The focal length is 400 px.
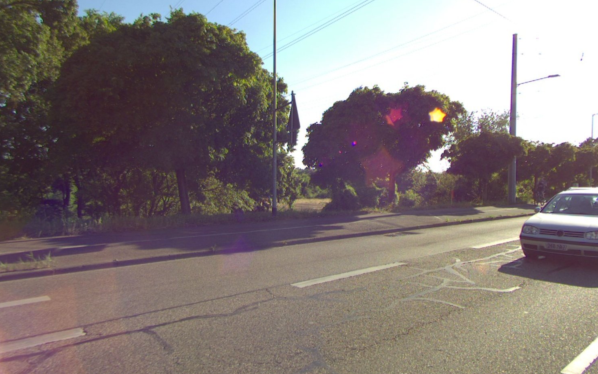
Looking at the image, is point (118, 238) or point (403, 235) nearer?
point (118, 238)

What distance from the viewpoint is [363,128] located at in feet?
58.8

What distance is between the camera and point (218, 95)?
44.3ft

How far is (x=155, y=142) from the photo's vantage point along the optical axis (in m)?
11.3

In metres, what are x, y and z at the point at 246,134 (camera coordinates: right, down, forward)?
(-1.81, -1.75, 13.74)

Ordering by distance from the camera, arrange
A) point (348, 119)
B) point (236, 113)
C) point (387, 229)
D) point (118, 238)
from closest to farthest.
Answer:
point (118, 238) < point (387, 229) < point (236, 113) < point (348, 119)

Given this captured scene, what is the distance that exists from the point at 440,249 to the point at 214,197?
1285 centimetres

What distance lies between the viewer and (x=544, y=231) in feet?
26.5

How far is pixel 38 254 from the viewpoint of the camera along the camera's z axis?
7325 millimetres

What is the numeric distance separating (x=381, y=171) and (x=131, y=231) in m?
12.5

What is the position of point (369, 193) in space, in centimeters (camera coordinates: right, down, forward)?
(777, 74, 4513)

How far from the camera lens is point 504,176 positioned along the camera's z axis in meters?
33.8

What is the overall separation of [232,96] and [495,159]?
1901cm

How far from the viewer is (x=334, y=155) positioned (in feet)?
57.6

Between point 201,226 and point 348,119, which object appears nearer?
point 201,226

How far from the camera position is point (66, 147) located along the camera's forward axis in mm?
12755

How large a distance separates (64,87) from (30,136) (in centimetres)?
943

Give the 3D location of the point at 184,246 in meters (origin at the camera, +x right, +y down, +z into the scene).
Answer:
(-2.46, 1.22, 8.54)

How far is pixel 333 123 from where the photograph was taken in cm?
1698

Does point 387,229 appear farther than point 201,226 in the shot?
Yes

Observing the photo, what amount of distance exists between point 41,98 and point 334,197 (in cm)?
3562

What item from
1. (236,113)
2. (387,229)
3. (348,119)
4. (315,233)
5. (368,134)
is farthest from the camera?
(368,134)

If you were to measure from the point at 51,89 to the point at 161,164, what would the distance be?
339 cm
